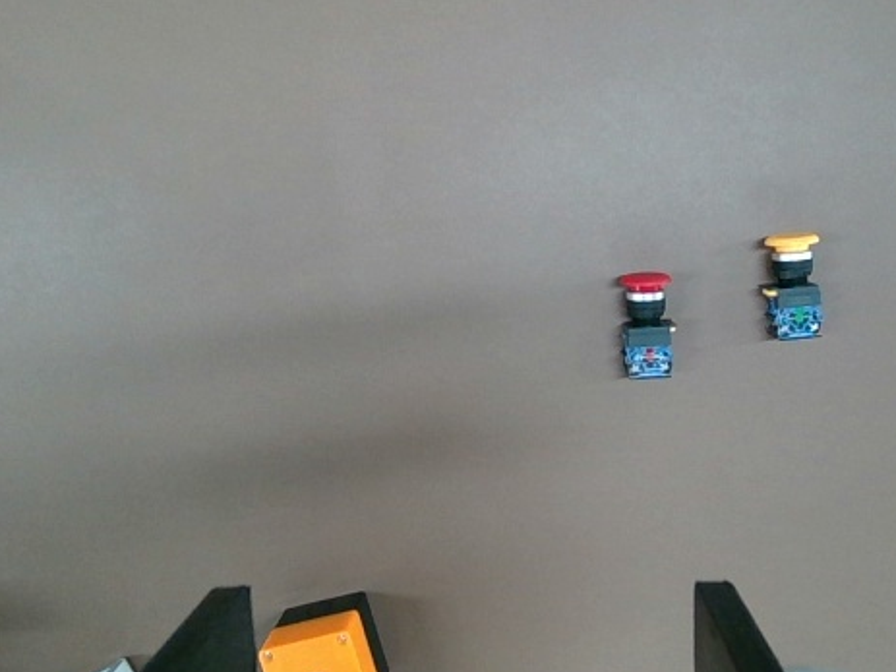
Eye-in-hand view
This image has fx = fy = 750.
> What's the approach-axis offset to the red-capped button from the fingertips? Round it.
That'd be 39 centimetres.
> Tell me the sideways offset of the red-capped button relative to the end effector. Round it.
Maybe 11 centimetres right.
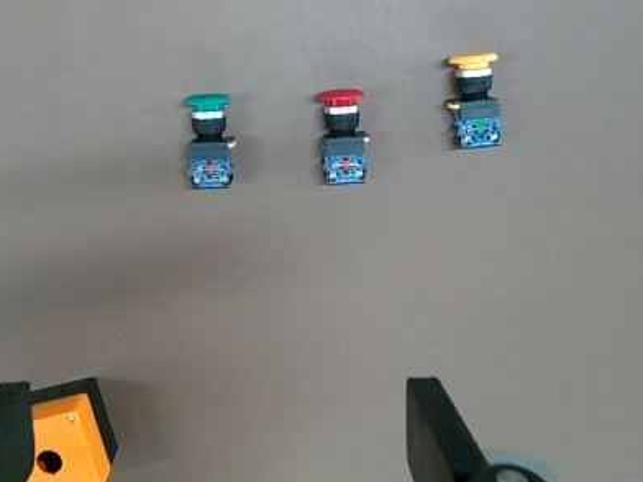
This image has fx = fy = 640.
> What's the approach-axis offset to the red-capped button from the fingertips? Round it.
That'd be 36 centimetres.
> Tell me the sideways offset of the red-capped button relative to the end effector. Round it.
Maybe 7 centimetres right.
